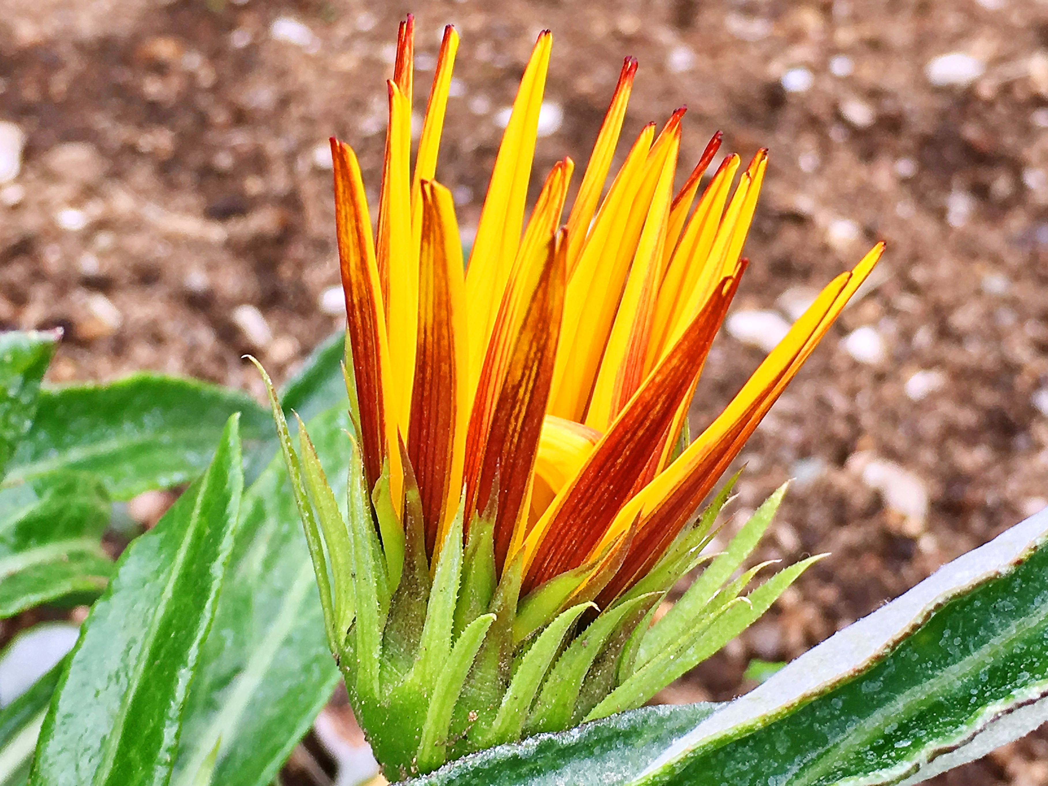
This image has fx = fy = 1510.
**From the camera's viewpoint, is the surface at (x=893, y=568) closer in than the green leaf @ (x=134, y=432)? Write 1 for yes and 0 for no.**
0

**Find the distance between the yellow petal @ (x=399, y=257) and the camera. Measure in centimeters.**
9.4 cm, roughly.

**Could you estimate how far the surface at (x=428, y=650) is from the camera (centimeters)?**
Its depth is about 9.7 cm.

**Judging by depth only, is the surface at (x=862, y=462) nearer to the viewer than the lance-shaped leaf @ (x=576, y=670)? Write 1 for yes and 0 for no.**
0

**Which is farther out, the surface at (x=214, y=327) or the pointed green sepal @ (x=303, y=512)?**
Probably the surface at (x=214, y=327).

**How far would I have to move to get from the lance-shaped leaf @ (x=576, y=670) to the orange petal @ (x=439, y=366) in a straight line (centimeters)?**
My estimate is 2.3 cm.

